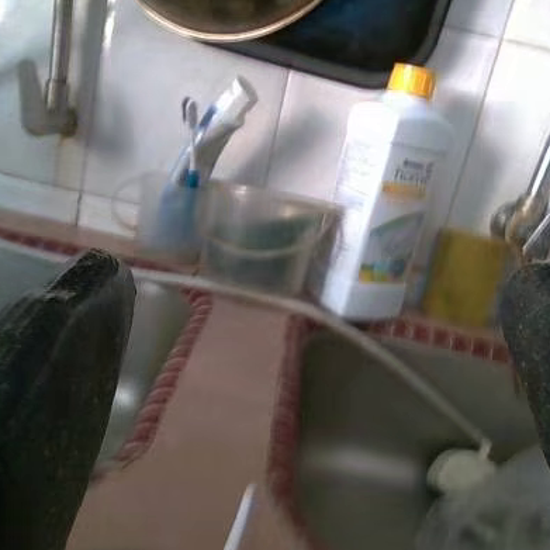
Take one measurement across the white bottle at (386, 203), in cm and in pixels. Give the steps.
Real span ≈ 22.8 cm
Opposite edges: (365, 320), (411, 67)
Span in pixels = sqrt((411 - 365)^2 + (320 - 67)^2) = 257 px
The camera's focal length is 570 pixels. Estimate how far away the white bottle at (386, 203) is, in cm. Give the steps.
Depth = focal length * real span / span in pixels = 570 * 22.8 / 257 = 50.6 cm
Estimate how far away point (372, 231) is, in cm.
49.5
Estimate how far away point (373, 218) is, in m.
0.492
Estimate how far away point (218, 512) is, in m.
0.258
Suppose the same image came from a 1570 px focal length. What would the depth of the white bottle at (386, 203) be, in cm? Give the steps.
Depth = focal length * real span / span in pixels = 1570 * 22.8 / 257 = 139.3 cm
